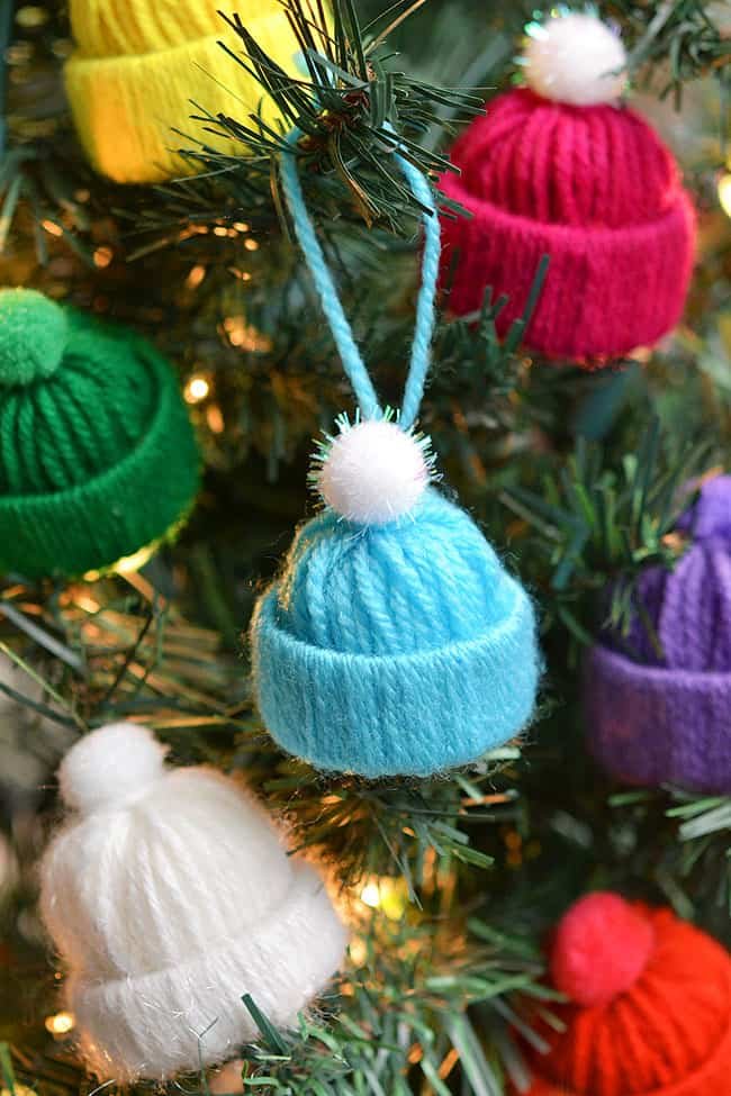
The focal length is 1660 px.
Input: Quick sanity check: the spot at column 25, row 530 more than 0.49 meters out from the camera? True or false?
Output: false
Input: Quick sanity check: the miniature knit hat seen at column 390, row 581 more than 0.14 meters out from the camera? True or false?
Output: true
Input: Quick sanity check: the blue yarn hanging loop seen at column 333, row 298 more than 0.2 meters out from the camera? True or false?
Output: true
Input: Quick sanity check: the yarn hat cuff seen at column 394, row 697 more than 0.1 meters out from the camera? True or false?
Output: true
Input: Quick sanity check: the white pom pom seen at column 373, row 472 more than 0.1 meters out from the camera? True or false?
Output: true
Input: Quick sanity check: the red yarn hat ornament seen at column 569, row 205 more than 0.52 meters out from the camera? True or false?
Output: false
